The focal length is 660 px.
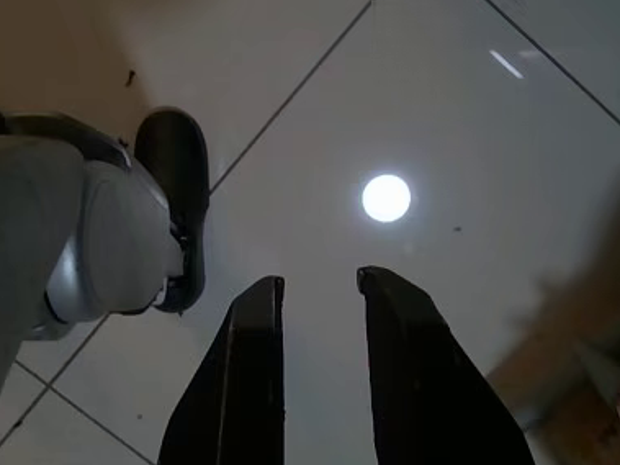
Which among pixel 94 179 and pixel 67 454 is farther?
pixel 67 454

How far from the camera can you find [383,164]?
61.6cm

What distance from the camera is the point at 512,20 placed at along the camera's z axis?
1.962 ft

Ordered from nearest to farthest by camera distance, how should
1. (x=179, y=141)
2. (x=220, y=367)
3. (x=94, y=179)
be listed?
(x=220, y=367) → (x=94, y=179) → (x=179, y=141)

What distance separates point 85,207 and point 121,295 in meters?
0.066

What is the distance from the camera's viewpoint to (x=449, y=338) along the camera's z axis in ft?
0.289

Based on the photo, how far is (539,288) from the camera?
641 millimetres

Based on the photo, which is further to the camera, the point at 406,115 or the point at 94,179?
the point at 406,115

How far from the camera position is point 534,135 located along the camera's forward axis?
61.8 centimetres

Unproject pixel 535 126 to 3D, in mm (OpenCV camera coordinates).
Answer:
(208, -98, 616)

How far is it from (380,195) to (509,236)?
5.02 inches

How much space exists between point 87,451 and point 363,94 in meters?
0.447

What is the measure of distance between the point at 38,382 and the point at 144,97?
30.7 centimetres

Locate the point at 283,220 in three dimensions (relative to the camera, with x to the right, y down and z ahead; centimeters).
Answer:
(-2.5, -1.3, 62.3)

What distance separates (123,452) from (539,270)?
1.453 feet

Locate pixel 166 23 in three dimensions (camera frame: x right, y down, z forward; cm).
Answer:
(-13.2, -19.1, 58.4)

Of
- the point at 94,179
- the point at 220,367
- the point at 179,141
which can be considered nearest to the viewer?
the point at 220,367

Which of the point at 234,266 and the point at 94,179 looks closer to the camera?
the point at 94,179

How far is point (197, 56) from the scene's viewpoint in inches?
23.26

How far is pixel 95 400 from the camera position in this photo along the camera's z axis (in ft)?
2.168

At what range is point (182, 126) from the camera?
0.583 meters

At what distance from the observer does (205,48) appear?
0.590 m

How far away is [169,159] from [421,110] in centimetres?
23.4
